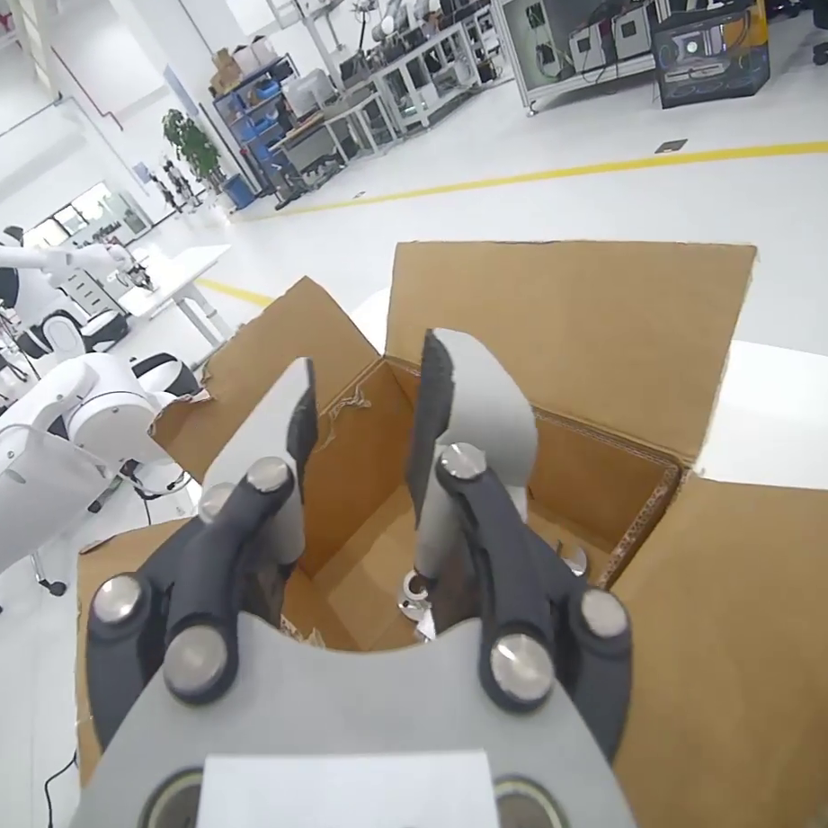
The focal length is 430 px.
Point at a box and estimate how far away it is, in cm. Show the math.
Position in the image: (710, 53)
Edges: (656, 58), (767, 42)
Apparent size = √((767 − 656)² + (58 − 42)²) = 112 px
Physical size ≈ 51.5 cm
Distance = focal length × physical size ÷ apparent size = 430 × 51.5 ÷ 112 = 197.7 cm
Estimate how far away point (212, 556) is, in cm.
7.2
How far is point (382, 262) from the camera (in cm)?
269.1
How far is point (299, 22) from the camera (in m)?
5.562
